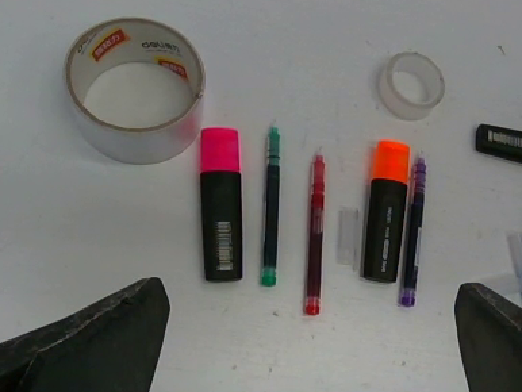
Query: Length of the orange-capped marker @ (390, 170) (longest side)? Roughly is fine. Say it as you would aloud.
Result: Ten centimetres
Query: I'd like the distance from the camera to the red pen @ (318, 173). Roughly is fine. Say it as you would aloud.
Result: Thirty-eight centimetres
Query: How far is the purple pen @ (414, 218) from where the picture was taken? Roughly is fine. Say it as you would aloud.
Result: Thirty-nine centimetres
Query: If I drew a straight line from the orange-capped marker @ (390, 170) to the red pen @ (318, 173), how long would it be? Roughly is fine. Say it as you would aloud.
Result: Five centimetres
